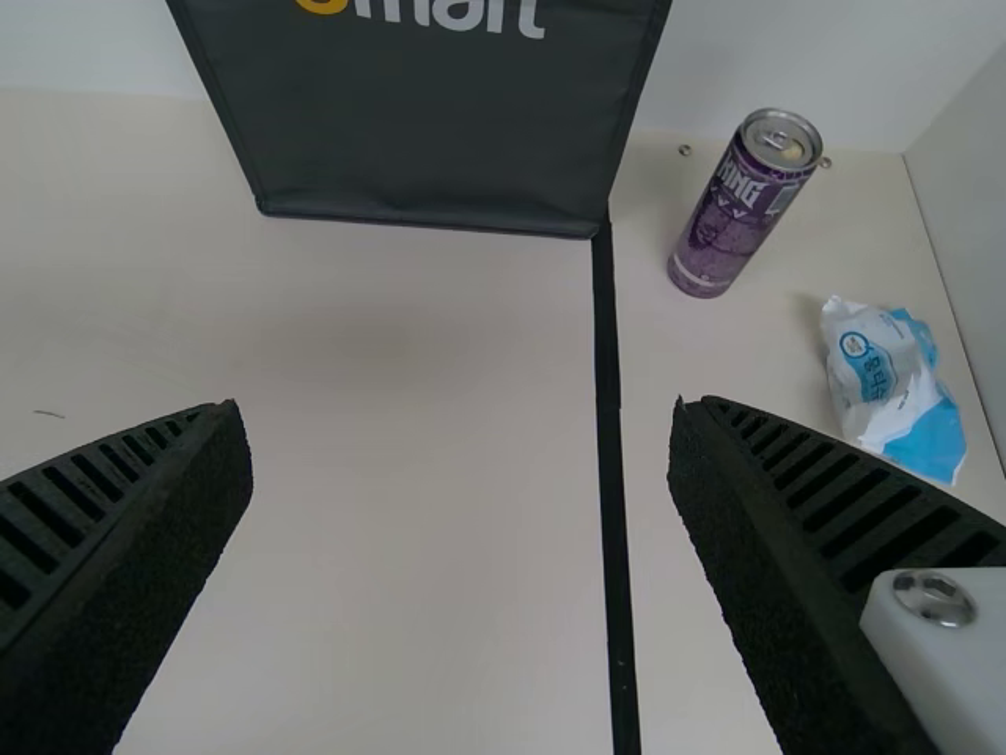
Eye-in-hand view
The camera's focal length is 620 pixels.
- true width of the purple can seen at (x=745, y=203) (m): 0.054
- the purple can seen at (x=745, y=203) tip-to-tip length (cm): 15.4
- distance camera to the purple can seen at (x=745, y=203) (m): 0.416
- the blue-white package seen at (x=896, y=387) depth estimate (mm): 435
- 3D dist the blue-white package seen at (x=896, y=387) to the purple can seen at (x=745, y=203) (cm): 17.1
